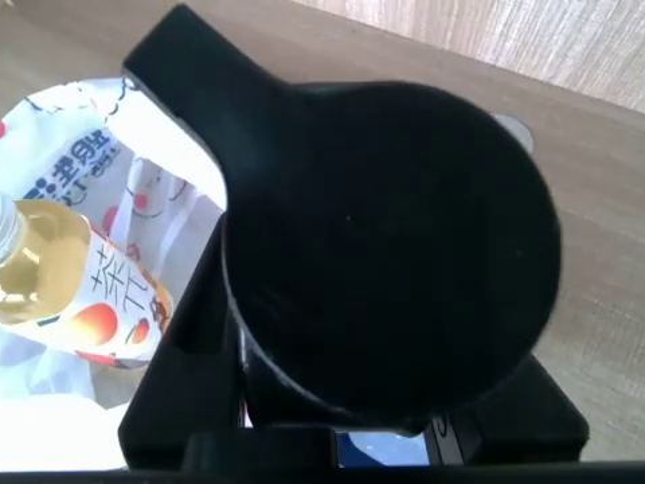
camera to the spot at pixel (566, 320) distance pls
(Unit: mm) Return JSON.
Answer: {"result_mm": 310}
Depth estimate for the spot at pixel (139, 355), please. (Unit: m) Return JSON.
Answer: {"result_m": 0.282}
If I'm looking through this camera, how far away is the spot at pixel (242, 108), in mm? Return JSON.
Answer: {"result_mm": 66}
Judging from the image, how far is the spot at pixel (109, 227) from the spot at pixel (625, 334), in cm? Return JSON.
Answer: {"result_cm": 38.1}
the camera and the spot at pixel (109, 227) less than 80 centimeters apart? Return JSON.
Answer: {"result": true}
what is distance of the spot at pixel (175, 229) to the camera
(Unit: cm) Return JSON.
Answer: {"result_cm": 34.7}
